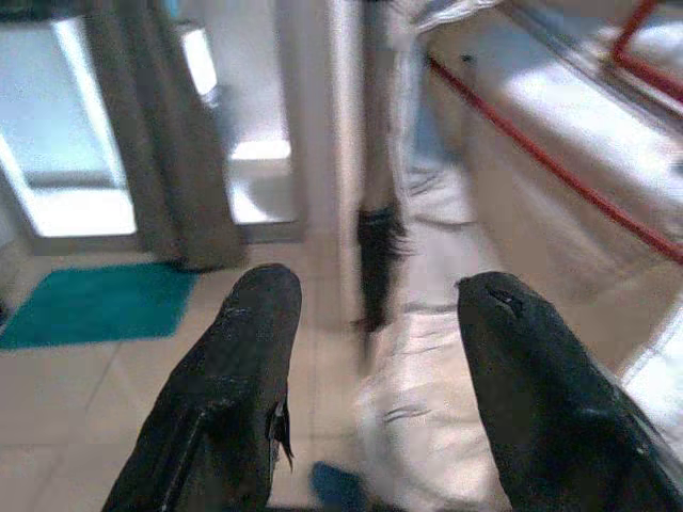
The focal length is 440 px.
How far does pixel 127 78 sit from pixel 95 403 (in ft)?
2.412

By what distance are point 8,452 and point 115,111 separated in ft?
2.533

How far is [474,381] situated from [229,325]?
0.166 feet

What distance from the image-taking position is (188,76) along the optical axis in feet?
3.245

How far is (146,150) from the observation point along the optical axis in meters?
1.033

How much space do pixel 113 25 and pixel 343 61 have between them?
0.533 metres

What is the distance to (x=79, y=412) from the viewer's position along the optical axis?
37.29 inches

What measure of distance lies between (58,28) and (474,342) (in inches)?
54.24

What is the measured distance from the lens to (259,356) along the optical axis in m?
0.066

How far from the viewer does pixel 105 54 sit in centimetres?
94.0

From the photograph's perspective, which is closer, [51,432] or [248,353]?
[248,353]

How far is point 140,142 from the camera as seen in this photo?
1.020 m

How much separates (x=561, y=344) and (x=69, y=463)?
1085mm

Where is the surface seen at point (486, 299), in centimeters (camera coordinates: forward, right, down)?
(8.4, 2.7, 0.8)

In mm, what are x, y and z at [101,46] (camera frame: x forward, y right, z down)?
(935, -537, -461)

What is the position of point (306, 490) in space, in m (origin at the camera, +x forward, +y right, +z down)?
(0.844, -0.078, 0.460)

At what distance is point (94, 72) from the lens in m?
0.963

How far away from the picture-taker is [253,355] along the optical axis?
0.066m

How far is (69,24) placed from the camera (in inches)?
41.55

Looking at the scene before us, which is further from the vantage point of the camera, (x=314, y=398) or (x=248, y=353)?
(x=314, y=398)
